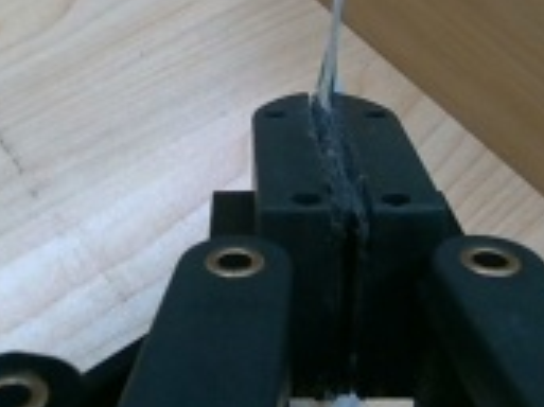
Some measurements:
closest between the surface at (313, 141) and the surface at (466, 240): The surface at (466, 240).
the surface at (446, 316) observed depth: 3 inches.
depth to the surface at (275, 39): 10 inches.
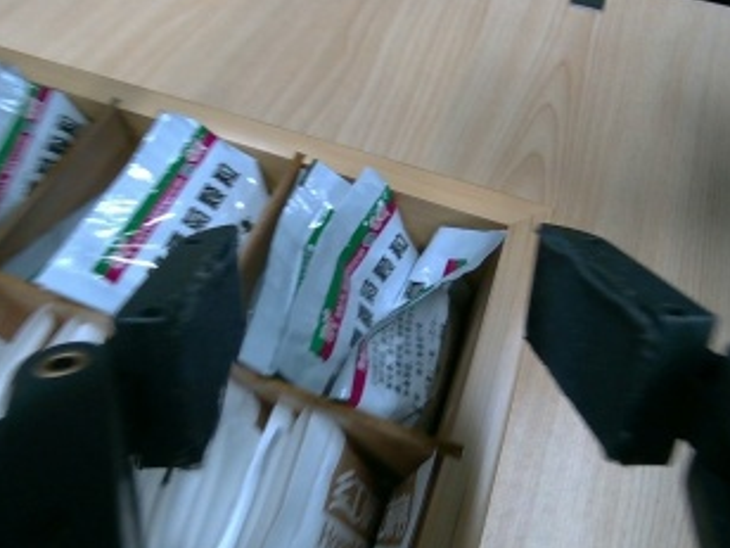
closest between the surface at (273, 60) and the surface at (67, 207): The surface at (67, 207).
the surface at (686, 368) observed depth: 3 inches.
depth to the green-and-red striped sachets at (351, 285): 6 inches.
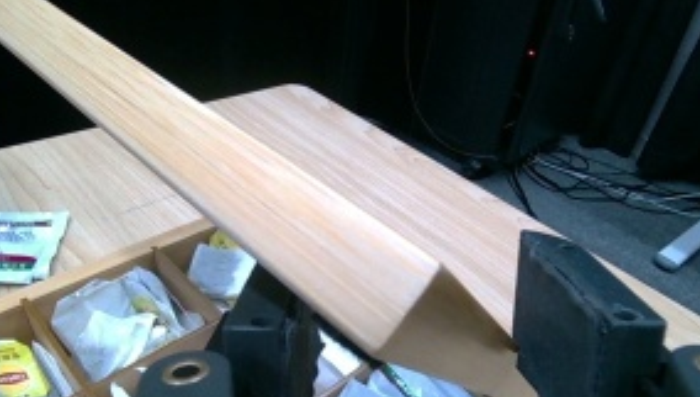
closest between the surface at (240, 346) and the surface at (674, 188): The surface at (240, 346).
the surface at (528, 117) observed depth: 69 inches.
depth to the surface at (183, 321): 11 inches.
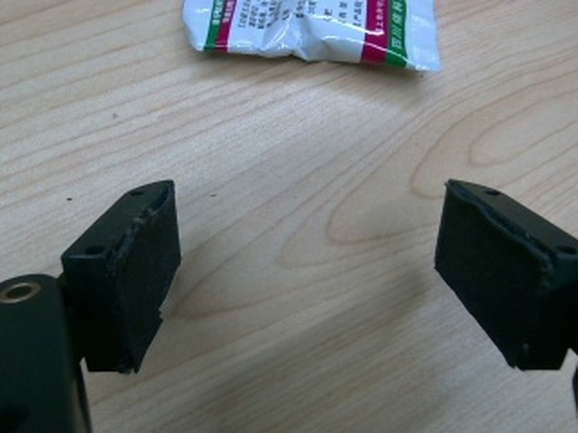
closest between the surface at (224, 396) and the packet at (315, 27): The surface at (224, 396).
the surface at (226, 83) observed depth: 5 inches.
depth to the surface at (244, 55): 5 inches.
